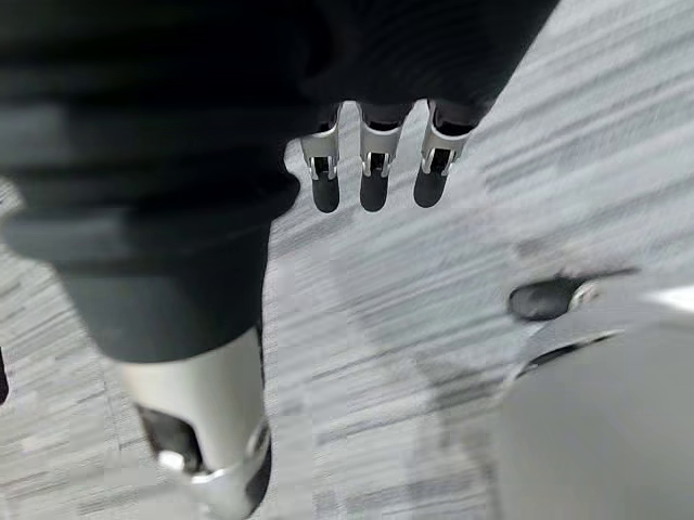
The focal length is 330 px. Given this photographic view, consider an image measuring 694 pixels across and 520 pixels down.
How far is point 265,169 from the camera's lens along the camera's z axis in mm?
62

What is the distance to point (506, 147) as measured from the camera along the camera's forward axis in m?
0.535

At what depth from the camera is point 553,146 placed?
518 millimetres

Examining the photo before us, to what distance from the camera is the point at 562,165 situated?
51.4 cm

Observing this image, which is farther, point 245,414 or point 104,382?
point 104,382

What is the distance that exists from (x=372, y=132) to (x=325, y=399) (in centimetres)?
56.1

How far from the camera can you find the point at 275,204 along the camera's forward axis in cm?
6.6

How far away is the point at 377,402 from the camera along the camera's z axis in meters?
0.587

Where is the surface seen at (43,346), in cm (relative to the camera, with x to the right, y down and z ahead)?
(-75.2, 18.7, 82.9)

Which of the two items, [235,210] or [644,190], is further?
[644,190]

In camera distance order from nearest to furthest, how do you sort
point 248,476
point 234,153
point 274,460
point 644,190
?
point 234,153, point 248,476, point 644,190, point 274,460

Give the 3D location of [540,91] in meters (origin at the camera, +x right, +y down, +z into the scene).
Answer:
(0.323, -0.291, 0.524)

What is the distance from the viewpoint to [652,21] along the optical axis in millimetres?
489

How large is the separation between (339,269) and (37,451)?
0.933 meters

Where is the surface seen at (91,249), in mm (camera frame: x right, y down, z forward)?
(-39, -4, 52)

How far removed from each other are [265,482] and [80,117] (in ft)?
0.279

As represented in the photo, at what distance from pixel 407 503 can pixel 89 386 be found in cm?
75.4

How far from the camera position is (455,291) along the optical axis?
55.3 centimetres

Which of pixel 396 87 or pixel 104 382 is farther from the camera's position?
pixel 104 382

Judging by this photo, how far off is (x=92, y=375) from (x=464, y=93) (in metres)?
0.974

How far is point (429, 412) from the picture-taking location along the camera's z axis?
21.94 inches

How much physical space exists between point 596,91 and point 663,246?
257mm

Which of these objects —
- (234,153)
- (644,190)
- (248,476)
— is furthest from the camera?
(644,190)
